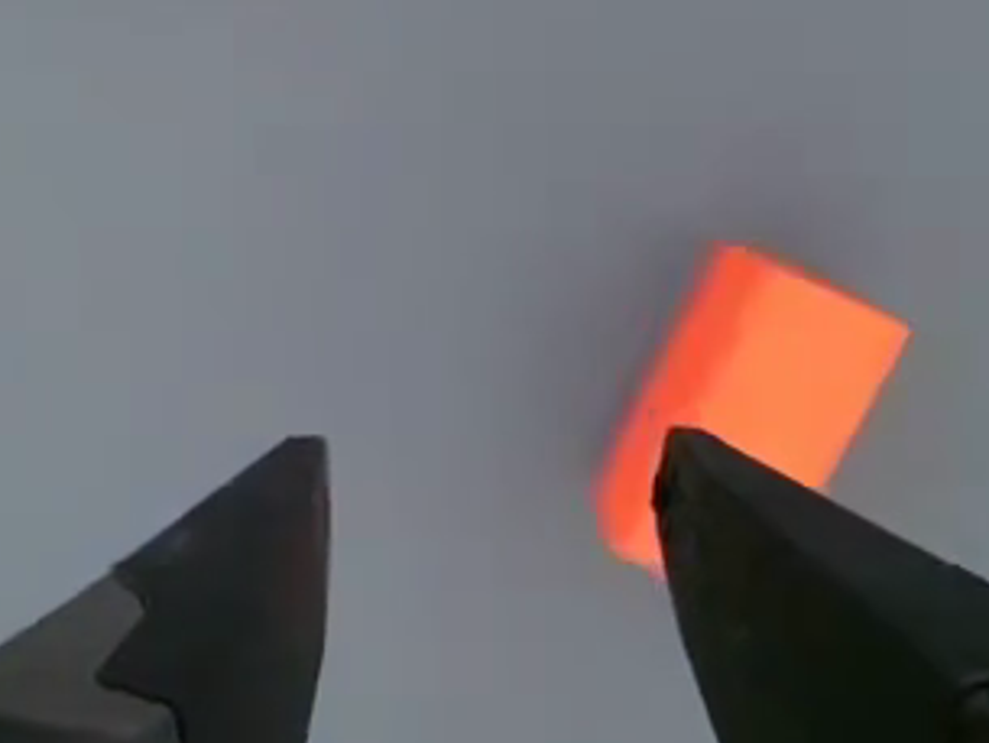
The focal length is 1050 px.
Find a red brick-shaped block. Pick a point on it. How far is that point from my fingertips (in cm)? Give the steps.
Where the fingertips would meet: at (495, 485), depth ≈ 11.0 cm
Red brick-shaped block: at (750, 397), depth ≈ 19.9 cm
Forward = object depth - fingertip depth = 19.9 - 11.0 = 8.9 cm
Right of the fingertips ≈ 5.7 cm
Down from the fingertips ≈ -0.1 cm
Total distance = √(forward² + right² + down²) = √(8.9² + 5.7² + (-0.1)²) = 10.6 cm
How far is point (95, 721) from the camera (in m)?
0.05
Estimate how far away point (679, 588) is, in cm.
9.8
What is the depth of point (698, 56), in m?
0.21
